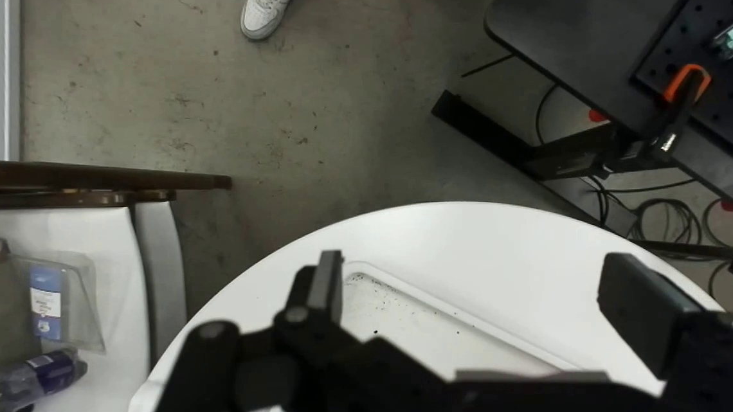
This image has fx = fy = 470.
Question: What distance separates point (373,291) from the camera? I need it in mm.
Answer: About 575 mm from the camera.

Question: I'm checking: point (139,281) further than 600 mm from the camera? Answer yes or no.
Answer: yes

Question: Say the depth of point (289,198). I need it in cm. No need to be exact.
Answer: That's 144 cm.

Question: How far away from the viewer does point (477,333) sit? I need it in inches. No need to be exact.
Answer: Estimated at 23 in.

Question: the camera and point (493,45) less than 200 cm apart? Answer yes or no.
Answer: yes

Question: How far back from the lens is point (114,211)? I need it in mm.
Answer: About 800 mm.

